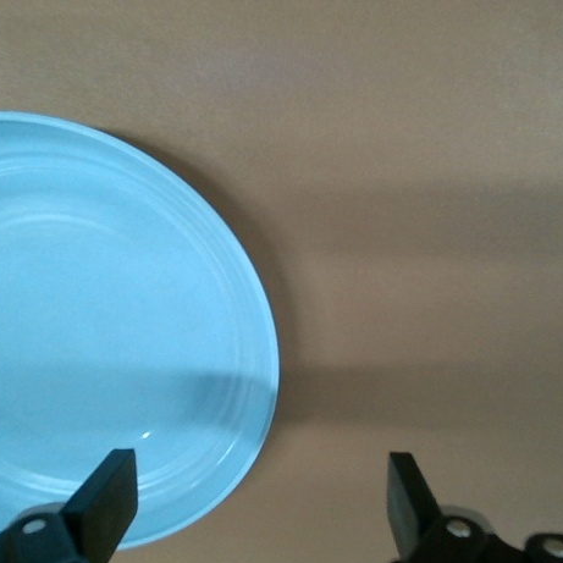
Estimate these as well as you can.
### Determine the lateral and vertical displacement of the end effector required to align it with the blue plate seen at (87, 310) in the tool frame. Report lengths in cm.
8.2 centimetres left, 4.7 centimetres up.

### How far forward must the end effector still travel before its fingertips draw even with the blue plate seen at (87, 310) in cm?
5.3 centimetres.

